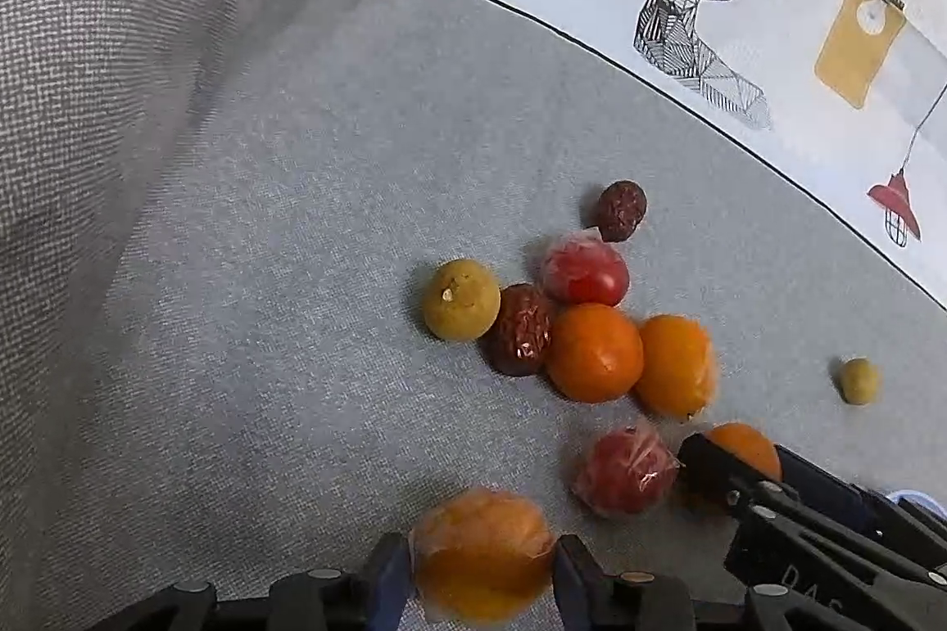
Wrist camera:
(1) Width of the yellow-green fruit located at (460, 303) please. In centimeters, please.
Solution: 2.5 centimeters
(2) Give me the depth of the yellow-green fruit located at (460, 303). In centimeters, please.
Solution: 19.8 centimeters
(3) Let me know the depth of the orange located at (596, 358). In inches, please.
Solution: 8.3 inches
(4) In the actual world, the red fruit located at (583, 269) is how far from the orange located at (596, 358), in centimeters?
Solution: 3.8 centimeters
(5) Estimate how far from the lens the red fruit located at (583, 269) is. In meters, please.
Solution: 0.224 meters
